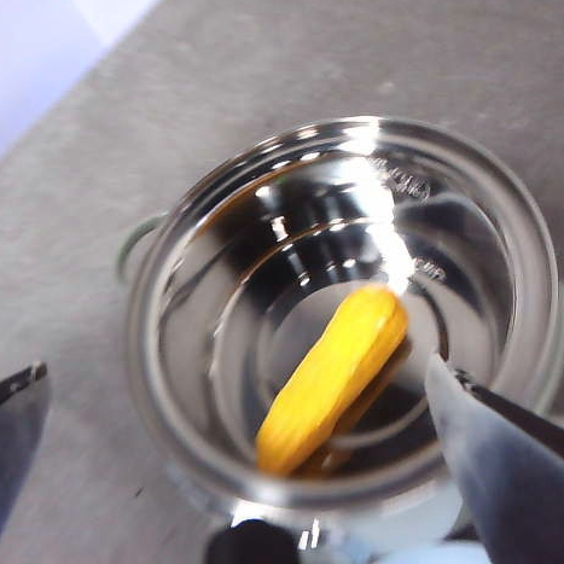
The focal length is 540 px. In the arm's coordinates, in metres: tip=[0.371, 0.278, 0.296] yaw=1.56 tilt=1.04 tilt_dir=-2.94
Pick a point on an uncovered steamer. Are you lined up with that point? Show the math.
Uncovered steamer: at (210, 467)
Spot straight below the gripper: (355, 537)
Offset right in the image ≈ -0.066 m
Offset up in the image ≈ 0.032 m
Image right, in the arm's axes = (cos(yaw), sin(yaw)) = (cos(1.56), sin(1.56)) = (0.011, 1.000)
Image up, in the arm's axes = (-sin(yaw), cos(yaw)) = (-1.000, 0.011)
Move = offset right × image right + offset up × image up = -0.066 × (0.011, 1.000) + 0.032 × (-1.000, 0.011) = (-0.033, -0.066) m
Target = tip + move = (0.371, 0.278) + (-0.033, -0.066) = (0.338, 0.212) m
Length of the move = √((-0.033)² + (-0.066)²) = 0.074 m
Lined up (within 0.02 m)? 0.074 ≥ 0.02, so no
